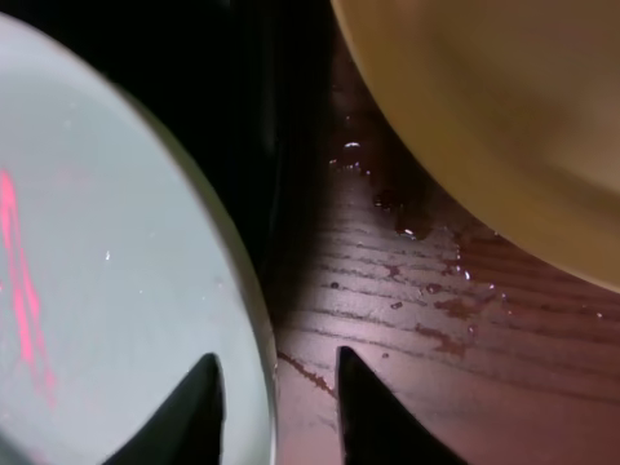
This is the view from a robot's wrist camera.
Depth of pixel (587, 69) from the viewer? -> 9.9 cm
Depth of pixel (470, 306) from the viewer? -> 12.5 cm
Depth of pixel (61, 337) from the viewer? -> 15.1 cm
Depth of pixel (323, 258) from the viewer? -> 12.8 cm
